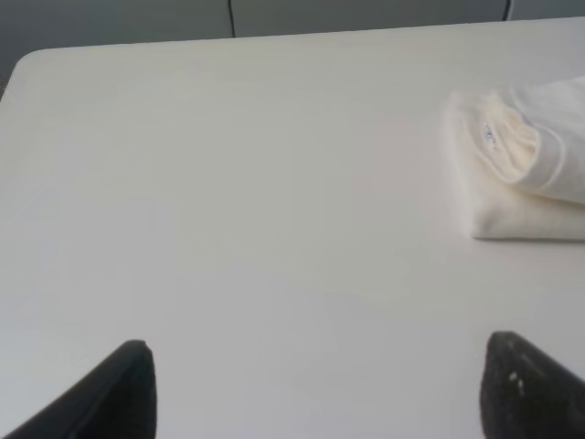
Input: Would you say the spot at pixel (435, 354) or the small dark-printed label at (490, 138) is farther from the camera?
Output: The small dark-printed label at (490, 138)
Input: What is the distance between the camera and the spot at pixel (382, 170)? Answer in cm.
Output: 51.6 centimeters
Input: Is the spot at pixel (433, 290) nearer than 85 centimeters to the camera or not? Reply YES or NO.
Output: YES
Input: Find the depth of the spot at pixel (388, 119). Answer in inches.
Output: 22.1 inches
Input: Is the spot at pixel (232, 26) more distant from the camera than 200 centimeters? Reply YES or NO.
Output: NO
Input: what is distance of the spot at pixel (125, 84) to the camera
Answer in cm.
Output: 60.2 centimeters
